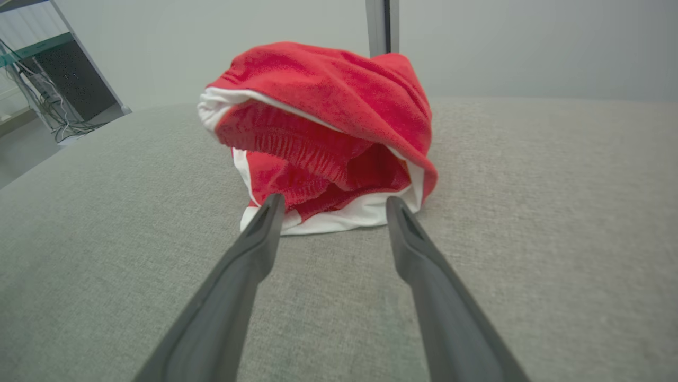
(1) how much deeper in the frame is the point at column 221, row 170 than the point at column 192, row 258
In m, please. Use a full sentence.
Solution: The offset in depth of the point at column 221, row 170 relative to the point at column 192, row 258 is 0.078 m.
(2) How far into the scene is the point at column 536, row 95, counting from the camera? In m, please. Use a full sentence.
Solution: The camera is separated from the point at column 536, row 95 by 0.512 m.
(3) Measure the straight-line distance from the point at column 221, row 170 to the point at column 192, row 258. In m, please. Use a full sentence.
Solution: The point at column 192, row 258 lies at a distance from the point at column 221, row 170 of about 0.103 m.
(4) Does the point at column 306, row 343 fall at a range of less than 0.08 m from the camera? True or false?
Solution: false
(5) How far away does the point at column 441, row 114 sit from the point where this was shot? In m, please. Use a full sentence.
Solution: Relative to the camera, the point at column 441, row 114 sits at a depth of 0.280 m.
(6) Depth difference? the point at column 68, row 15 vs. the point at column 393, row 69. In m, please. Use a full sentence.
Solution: Relative to the point at column 393, row 69, the point at column 68, row 15 is further back by 0.606 m.
